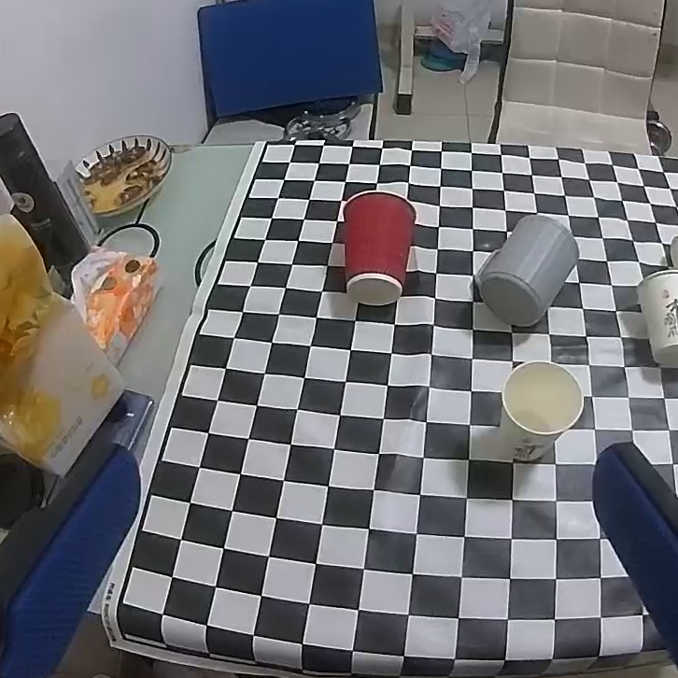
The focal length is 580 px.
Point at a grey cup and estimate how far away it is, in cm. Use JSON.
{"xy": [523, 276], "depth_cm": 58.6}
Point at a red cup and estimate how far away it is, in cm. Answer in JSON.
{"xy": [377, 218], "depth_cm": 65.2}
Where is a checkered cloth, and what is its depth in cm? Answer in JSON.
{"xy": [325, 529], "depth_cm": 50.4}
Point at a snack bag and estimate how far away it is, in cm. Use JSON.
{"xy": [4, 353], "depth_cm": 42.9}
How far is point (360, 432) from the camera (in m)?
0.57
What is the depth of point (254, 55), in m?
1.36
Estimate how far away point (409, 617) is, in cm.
44.7
